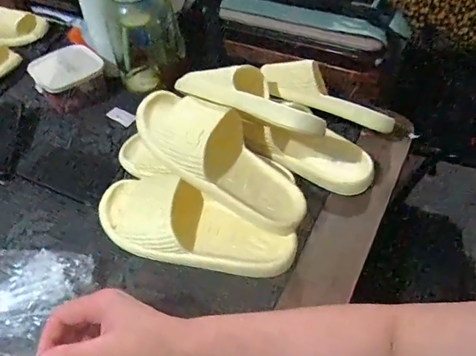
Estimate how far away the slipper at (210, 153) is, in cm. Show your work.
Edges: (140, 102), (306, 209)
Actual span across the line of sight ≈ 24.0 cm
Apparent span = √((306 − 140)² + (209 − 102)²) = 197 px
Focal length ≈ 440 px
Depth = focal length × actual span / apparent span = 440 × 24.0 / 197 = 53.6 cm
